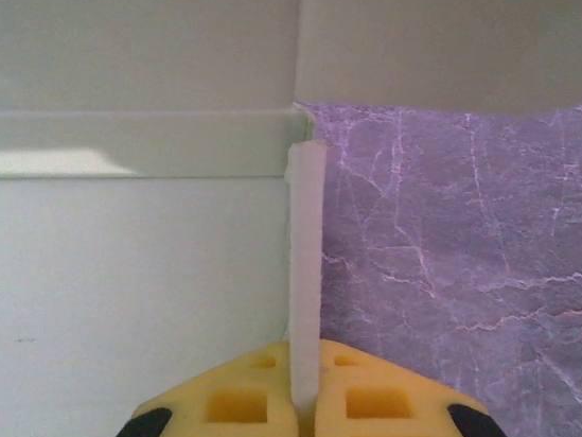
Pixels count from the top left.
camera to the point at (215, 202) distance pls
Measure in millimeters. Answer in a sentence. The point at (215, 202) lies at roughly 105 mm from the camera.
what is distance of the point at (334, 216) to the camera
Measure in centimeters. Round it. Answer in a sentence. Seen from the camera, the point at (334, 216) lies at a depth of 12 cm.
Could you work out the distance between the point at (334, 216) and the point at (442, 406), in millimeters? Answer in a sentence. The real-world distance between the point at (334, 216) and the point at (442, 406) is approximately 65 mm.
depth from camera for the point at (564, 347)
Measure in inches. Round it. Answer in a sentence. The point at (564, 347) appears at a camera distance of 4 in.
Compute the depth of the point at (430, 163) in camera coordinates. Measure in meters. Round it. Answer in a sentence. The point at (430, 163) lies at roughly 0.12 m from the camera.
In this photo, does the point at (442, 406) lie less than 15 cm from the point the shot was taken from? yes
